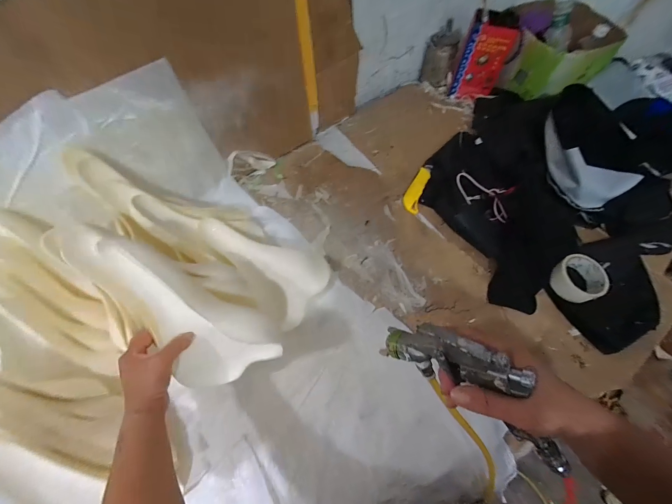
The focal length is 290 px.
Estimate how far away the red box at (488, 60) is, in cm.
79.7
